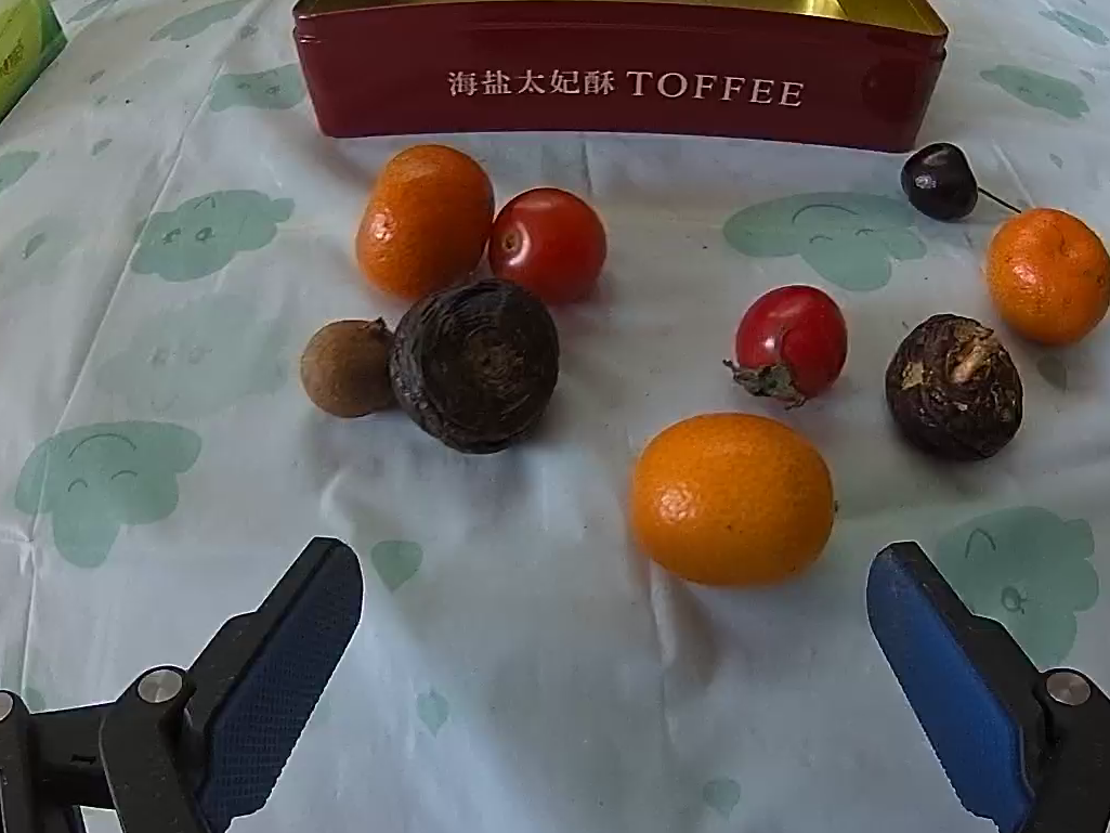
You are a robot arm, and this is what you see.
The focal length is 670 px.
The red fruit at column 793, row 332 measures 1.1 inches across.
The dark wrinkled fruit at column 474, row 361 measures 1.5 inches across.
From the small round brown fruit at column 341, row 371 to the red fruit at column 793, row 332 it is 4.1 inches.
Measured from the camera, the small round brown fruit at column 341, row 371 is 5.7 inches away.
